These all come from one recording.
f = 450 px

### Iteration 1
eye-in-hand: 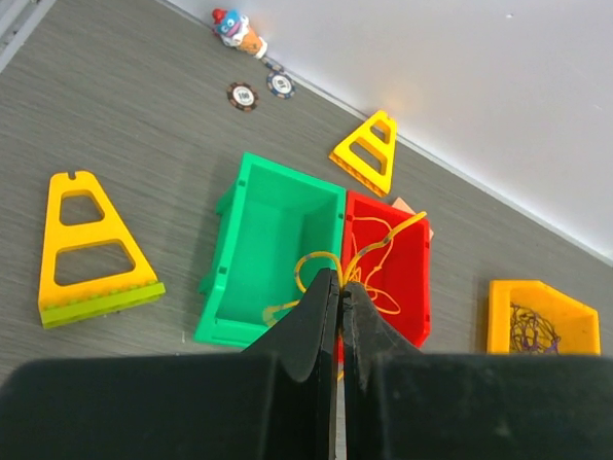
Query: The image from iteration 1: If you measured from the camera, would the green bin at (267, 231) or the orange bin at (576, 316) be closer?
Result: The green bin
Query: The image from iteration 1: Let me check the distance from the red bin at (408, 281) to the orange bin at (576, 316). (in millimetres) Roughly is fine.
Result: 322 millimeters

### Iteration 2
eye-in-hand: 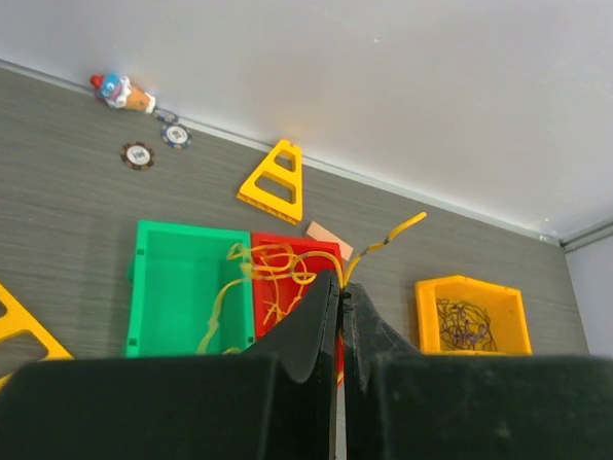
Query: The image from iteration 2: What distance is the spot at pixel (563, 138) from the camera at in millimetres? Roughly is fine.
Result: 671 millimeters
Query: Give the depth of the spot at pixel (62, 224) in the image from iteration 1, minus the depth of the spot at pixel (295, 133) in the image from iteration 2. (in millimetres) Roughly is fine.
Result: -265 millimeters

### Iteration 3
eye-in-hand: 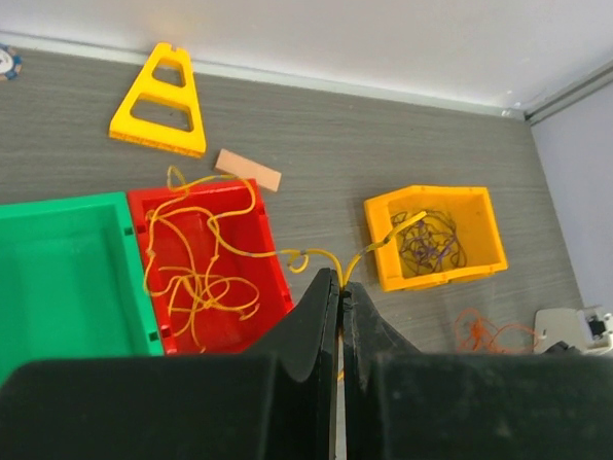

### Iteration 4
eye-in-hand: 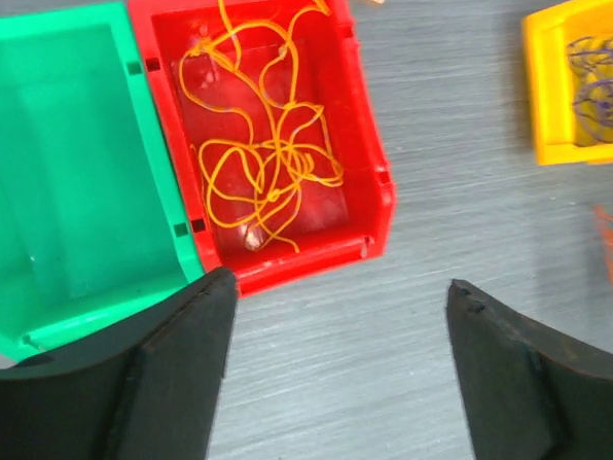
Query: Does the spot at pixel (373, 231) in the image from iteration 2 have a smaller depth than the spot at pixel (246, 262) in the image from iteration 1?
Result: Nope
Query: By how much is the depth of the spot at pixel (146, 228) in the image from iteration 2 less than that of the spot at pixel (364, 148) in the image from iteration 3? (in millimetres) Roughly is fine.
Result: 161 millimeters
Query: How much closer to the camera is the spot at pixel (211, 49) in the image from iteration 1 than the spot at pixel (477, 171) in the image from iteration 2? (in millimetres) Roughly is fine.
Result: 185 millimeters
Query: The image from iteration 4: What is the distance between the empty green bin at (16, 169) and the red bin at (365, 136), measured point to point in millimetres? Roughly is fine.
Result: 226 millimeters
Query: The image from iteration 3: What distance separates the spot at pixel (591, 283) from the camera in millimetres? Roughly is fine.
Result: 805 millimeters
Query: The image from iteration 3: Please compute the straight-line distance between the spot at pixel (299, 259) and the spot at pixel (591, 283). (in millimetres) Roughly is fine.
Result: 623 millimeters
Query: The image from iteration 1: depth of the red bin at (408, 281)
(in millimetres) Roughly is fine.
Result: 525 millimeters
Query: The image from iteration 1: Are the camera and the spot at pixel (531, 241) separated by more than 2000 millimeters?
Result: Nope
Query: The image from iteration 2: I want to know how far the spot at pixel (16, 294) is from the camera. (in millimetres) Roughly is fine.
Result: 468 millimeters
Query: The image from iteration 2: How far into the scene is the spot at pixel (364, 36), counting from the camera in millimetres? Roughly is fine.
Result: 524 millimeters
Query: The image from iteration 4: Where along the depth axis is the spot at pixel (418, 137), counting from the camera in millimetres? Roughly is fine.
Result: 354 millimeters
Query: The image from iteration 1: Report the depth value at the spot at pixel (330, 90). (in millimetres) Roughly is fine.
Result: 638 millimeters
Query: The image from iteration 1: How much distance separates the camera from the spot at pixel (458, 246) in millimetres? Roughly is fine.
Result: 659 millimeters
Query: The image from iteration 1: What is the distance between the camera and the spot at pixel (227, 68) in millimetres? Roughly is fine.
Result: 571 millimeters
